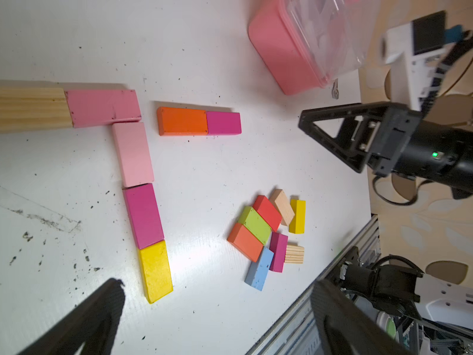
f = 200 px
Q: Along the gripper's forward direction, how far do the fingertips have left to the pale pink block near (98, 107)? Roughly is fine.
A: approx. 13 cm
Q: From the jaws, how far left or right is the plain wood block near (2, 110)? Roughly is fine.
A: left: 16 cm
Q: How far is it from the fingertips to the yellow block near (153, 259)? Roughly is fine.
A: approx. 14 cm
Q: Tell me the along-axis distance from the gripper's tips to the plain wood block near (2, 110). Roughly is fine.
A: approx. 9 cm
